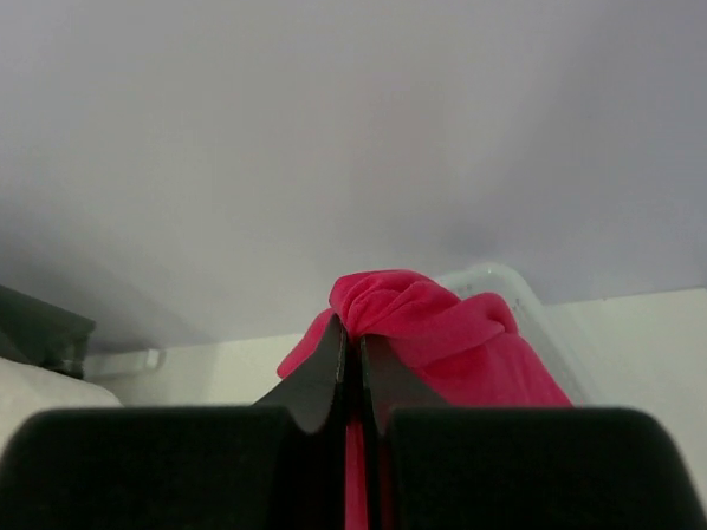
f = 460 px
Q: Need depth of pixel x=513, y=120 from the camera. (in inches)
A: 14.9 in.
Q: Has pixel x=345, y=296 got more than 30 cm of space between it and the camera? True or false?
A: False.
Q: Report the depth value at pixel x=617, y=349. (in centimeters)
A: 53.8 cm.
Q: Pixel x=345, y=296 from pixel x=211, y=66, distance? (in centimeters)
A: 27.3 cm.
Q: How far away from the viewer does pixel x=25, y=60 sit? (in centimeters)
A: 33.6 cm.
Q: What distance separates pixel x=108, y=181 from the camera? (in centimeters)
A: 42.9 cm.
